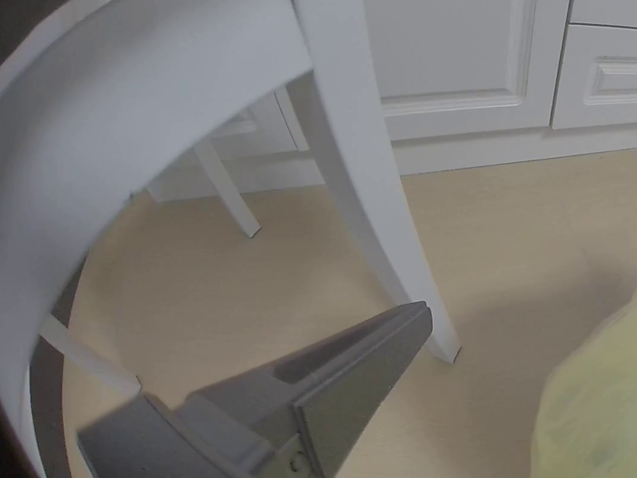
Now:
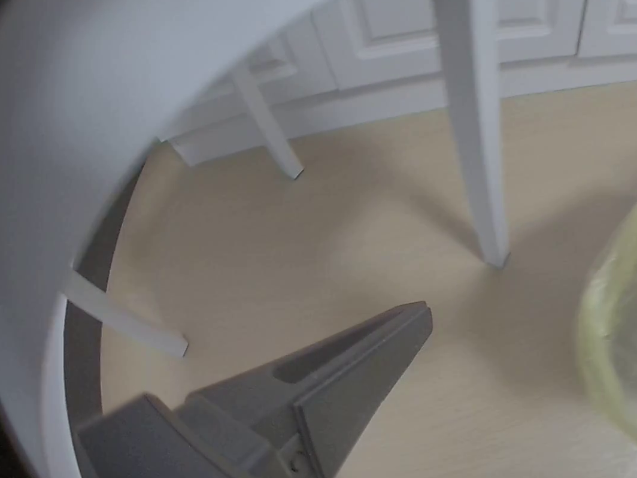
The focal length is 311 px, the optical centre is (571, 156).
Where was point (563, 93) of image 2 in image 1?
[536, 165]
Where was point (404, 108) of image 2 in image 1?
hidden
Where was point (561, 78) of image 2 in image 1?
[535, 149]
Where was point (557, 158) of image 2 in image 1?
[523, 240]
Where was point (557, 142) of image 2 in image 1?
[524, 221]
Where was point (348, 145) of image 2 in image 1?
[308, 209]
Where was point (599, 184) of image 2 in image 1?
[567, 271]
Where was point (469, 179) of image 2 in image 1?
[396, 294]
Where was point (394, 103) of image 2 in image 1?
hidden
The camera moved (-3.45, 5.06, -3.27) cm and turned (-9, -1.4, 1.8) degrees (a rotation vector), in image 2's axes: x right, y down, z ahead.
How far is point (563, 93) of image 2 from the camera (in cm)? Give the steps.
In image 1: (536, 165)
Lens distortion: small
Corrected for the turn = (536, 165) rotated by (9, 1.4, -1.8) degrees = (543, 117)
Parallax in y = 117 − 93 = 24 px
Pixels from centre = 117 − 156 = -39 px
Depth = (focal length × move down − pixels from centre × move ahead) ÷ parallax = (311 × 5.06 − (-39) × (-3.27)) ÷ 24 = (1573.66 − 127.53) ÷ 24 = 1446.13 ÷ 24 = 60.3 cm
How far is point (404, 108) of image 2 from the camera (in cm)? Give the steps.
In image 1: hidden, so can't triangulate
Estimated depth ≈ 50.1 cm
